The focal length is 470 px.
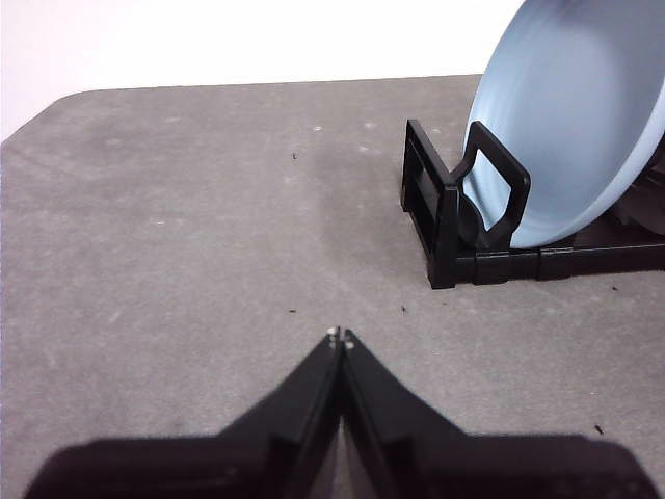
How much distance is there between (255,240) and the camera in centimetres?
36.9

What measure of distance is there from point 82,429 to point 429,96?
57.0cm

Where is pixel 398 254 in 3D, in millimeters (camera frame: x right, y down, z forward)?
(44, 3, 355)

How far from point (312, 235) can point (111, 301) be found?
0.150 m

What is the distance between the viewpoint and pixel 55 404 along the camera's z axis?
247 millimetres

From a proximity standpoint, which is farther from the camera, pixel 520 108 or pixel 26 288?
pixel 520 108

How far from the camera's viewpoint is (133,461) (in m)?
0.054

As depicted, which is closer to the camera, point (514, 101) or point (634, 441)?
point (634, 441)

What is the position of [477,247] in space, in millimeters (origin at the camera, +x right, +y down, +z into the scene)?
(93, -2, 322)

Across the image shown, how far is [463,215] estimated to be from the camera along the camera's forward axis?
36.2 cm

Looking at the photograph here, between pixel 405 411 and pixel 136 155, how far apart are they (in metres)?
0.490

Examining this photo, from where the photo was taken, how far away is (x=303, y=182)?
0.450m

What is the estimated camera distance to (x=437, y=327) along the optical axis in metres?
0.290

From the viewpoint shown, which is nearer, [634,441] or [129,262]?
[634,441]

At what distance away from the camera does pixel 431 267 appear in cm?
32.3

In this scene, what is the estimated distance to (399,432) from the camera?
0.078m

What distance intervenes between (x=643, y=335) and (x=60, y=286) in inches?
14.75

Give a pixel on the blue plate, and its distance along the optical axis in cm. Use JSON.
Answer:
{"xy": [577, 115], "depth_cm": 32.1}
